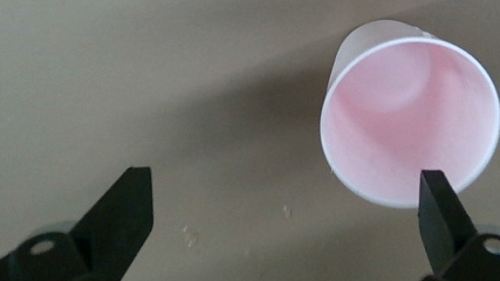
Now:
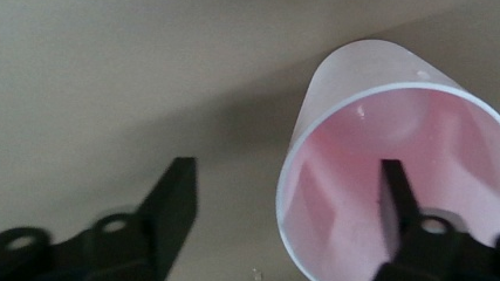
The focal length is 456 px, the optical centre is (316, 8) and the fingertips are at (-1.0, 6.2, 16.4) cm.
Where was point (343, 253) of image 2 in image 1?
[364, 170]
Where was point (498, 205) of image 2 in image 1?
[480, 135]
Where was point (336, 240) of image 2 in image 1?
[360, 163]
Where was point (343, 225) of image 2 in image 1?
[364, 154]
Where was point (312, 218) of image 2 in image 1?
[343, 146]
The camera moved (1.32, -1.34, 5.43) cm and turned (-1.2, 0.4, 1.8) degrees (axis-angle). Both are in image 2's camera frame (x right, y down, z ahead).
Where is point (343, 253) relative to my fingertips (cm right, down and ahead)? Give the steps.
Same point in image 1: (364, 170)
Lens distortion: small
Corrected for the turn = (364, 170) rotated by (1.2, -0.4, -1.8) degrees = (365, 158)
Parallax in y = 158 - 253 = -95 px
Pixels from centre = 158 - 8 = 150 px
Depth = (focal length × move down - pixels from centre × move ahead) / parallax = (456 × (-1.34) - 150 × 5.43) / (-95) = (-611.04 - 814.5) / (-95) = -1425.54 / (-95) = 15.0 cm
Right of the camera = (x - centre x) × depth / focal length = (343 - 316) × 15.0 / 456 = 0.9 cm
Down from the camera = (y - centre y) × depth / focal length = (253 - 8) × 15.0 / 456 = 8.1 cm
From the fingertips = (right, down, depth) - fingertips = (0.9, 8.1, 15.0) - (-1.0, 6.2, 16.4) = (1.9, 1.9, -1.4) cm
Between the fingers? maybe
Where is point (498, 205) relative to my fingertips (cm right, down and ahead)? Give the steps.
Same point in image 1: (480, 135)
Lens distortion: small
Corrected for the turn = (480, 135) rotated by (1.2, -0.4, -1.8) degrees = (479, 119)
Parallax in y = 119 - 205 = -86 px
Pixels from centre = 119 - 8 = 111 px
Depth = (focal length × move down - pixels from centre × move ahead) / parallax = (456 × (-1.34) - 111 × 5.43) / (-86) = (-611.04 - 602.73) / (-86) = -1213.77 / (-86) = 14.1 cm
Right of the camera = (x - centre x) × depth / focal length = (498 - 316) × 14.1 / 456 = 5.6 cm
Down from the camera = (y - centre y) × depth / focal length = (205 - 8) × 14.1 / 456 = 6.1 cm
From the fingertips = (right, down, depth) - fingertips = (5.6, 6.1, 14.1) - (-1.0, 6.2, 16.4) = (6.6, -0.1, -2.3) cm
Between the fingers? no
